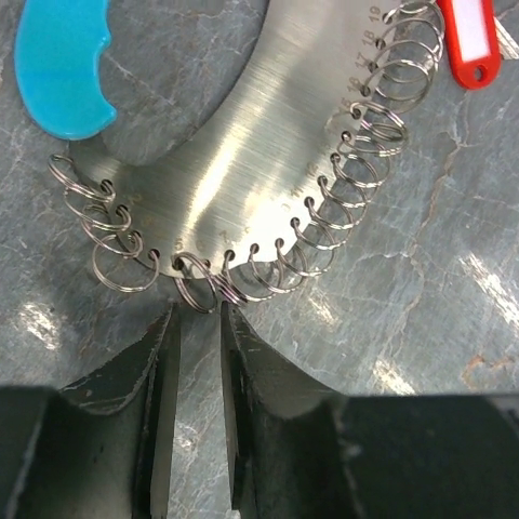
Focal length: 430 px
Suppose the red tag at (466, 43) leans over sideways onto the bright cyan grip. Which side of the red tag at (466, 43) should be propped, left or right, camera's view?
Left
If the photo were rotated 180 degrees, which side of the red tag at (466, 43) would the bright cyan grip be on, right or left?
Right
